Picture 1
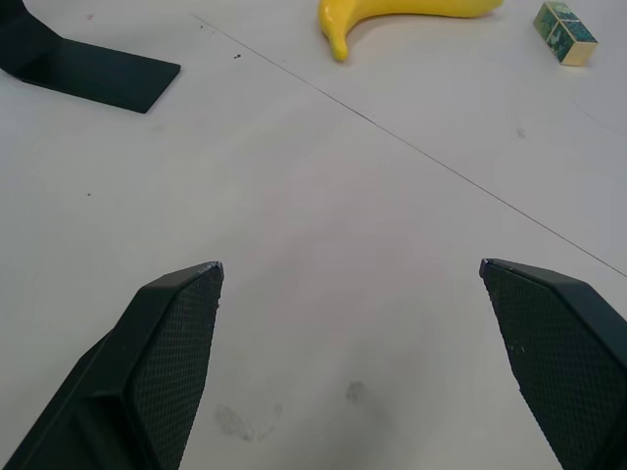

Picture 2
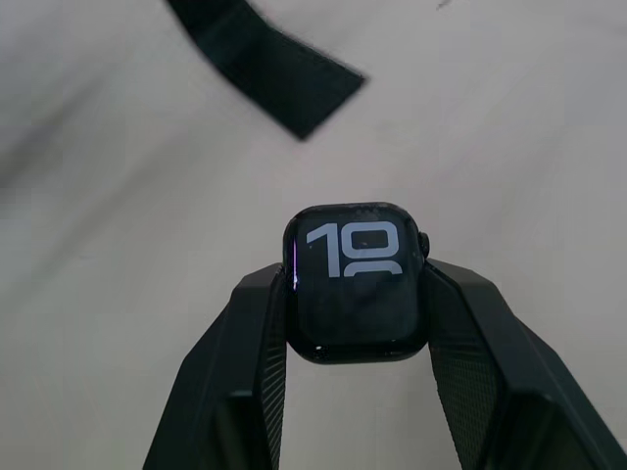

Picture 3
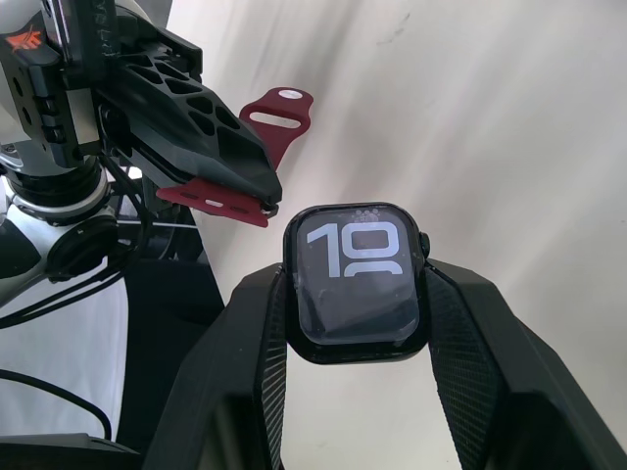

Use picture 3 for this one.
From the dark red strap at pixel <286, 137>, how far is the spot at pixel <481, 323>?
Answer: 4.0 inches
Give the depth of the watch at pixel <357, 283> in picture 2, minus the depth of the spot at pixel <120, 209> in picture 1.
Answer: -4.4 inches
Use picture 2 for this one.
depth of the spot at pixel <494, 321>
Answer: 2.6 inches
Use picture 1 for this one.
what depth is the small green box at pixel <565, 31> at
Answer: 13.1 inches
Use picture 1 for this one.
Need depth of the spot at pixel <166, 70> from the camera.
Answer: 10.8 inches
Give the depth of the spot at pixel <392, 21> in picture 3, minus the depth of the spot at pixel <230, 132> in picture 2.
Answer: -2.1 inches
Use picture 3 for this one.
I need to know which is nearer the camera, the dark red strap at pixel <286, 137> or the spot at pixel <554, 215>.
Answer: The spot at pixel <554, 215>
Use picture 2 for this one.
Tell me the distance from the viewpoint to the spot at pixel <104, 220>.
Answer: 9.1 inches
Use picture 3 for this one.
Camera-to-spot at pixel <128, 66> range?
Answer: 4.6 inches
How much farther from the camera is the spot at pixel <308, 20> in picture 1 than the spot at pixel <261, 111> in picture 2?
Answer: 3.7 inches
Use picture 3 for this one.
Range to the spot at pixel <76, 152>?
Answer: 5.4 inches
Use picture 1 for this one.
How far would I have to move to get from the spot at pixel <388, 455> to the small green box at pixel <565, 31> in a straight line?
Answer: 14.6 inches
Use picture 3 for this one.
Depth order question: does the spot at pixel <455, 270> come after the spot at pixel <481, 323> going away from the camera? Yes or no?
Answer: Yes
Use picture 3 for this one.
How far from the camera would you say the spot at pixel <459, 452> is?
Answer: 3.0 inches
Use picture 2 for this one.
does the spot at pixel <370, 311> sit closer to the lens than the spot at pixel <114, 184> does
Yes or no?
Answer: Yes
